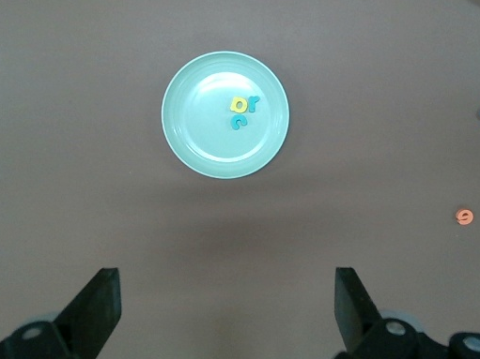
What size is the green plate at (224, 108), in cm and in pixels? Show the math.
Actual span ~ 19.9 cm
Opposite edges: (225, 52), (225, 178)
Span in pixels = 178 - 52 = 126 px
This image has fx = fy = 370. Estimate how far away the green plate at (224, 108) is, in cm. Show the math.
Depth = focal length * actual span / span in pixels = 370 * 19.9 / 126 = 58.4 cm
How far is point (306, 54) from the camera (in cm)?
58.1
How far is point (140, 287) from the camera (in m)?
0.622
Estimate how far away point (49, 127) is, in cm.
59.1
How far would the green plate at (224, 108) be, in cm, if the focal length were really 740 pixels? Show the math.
Depth = focal length * actual span / span in pixels = 740 * 19.9 / 126 = 116.9 cm
